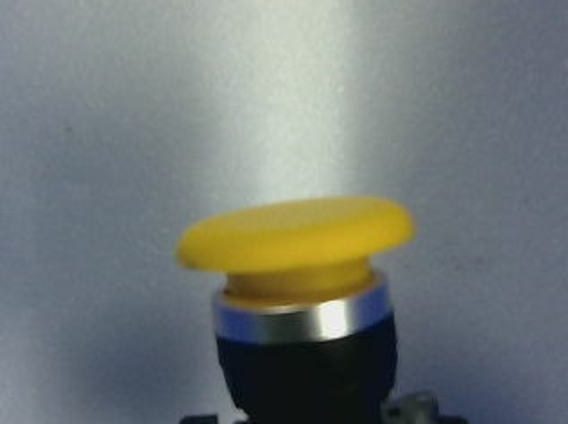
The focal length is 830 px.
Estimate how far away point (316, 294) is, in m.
0.134
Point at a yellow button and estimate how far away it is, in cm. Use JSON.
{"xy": [291, 249], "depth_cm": 13.2}
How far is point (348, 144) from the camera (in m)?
0.185
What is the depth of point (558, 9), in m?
0.182
